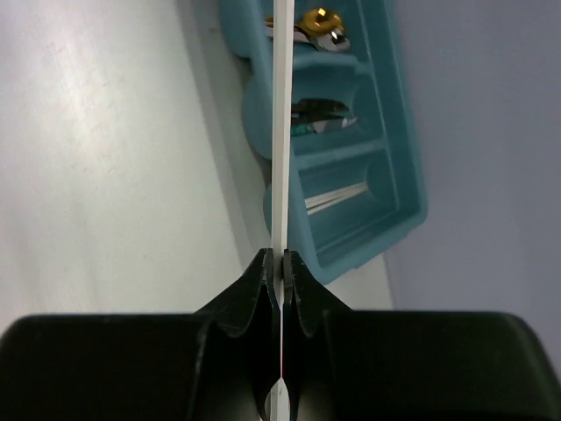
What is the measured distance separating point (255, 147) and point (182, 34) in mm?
151

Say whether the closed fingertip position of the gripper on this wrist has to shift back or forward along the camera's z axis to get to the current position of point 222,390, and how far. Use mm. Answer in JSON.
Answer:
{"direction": "back", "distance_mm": 107}

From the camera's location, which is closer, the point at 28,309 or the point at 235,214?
the point at 28,309

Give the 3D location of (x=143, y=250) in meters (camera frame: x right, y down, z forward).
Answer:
(-0.132, 0.041, 0.340)

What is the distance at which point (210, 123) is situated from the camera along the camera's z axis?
40.2 centimetres

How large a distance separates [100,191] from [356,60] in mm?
407

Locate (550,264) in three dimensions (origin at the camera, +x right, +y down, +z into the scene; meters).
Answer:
(0.375, 0.076, 0.470)

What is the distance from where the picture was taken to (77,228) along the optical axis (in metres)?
0.303

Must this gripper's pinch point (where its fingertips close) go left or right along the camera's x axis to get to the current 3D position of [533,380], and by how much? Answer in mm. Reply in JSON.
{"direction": "right", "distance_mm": 23}

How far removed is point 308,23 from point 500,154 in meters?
0.328

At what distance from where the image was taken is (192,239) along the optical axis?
0.376 m

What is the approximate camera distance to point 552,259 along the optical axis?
0.465 metres

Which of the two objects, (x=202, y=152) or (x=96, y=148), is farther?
(x=202, y=152)

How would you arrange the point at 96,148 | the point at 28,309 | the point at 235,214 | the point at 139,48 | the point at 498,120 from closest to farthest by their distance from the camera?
the point at 28,309 < the point at 96,148 < the point at 139,48 < the point at 235,214 < the point at 498,120

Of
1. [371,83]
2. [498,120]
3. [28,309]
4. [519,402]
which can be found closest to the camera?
[519,402]

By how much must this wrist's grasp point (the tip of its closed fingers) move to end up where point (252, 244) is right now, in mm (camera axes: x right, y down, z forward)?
(-31, 23, 279)

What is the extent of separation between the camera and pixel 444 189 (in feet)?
1.785

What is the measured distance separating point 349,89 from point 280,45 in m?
0.460

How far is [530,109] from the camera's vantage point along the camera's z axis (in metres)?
0.437

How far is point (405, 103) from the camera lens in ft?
1.726

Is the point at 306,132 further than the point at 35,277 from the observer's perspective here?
Yes

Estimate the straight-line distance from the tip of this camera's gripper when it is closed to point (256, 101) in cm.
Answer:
24.1

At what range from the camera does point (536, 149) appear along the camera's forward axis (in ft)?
1.460

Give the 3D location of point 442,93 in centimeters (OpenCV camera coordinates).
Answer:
(24.4, -17.1, 50.7)

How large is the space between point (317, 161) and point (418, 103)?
8.81 inches

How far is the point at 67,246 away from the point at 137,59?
19.7 cm

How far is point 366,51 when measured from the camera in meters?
0.530
